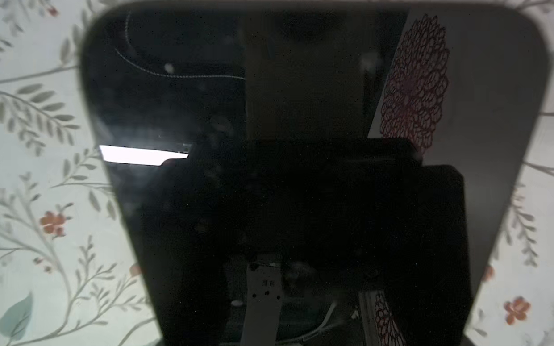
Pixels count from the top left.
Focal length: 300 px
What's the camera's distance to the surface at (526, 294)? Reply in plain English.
16.1 cm or so.
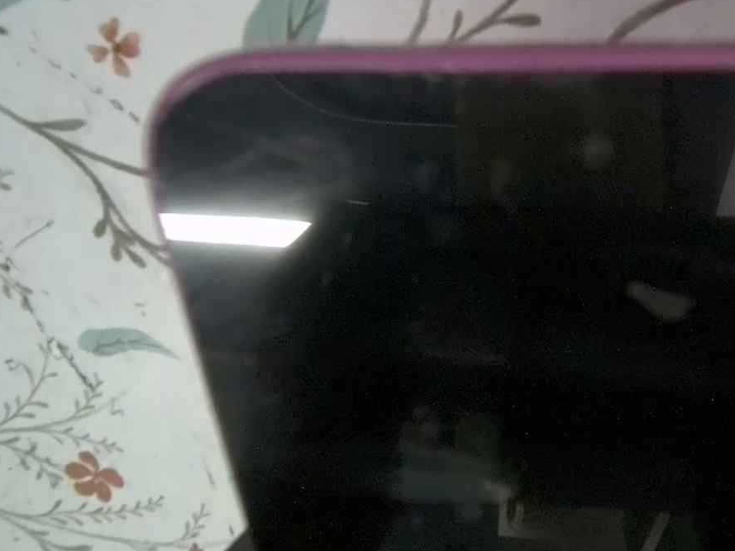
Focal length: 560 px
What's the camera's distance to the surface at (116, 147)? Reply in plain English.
13.7 cm or so.
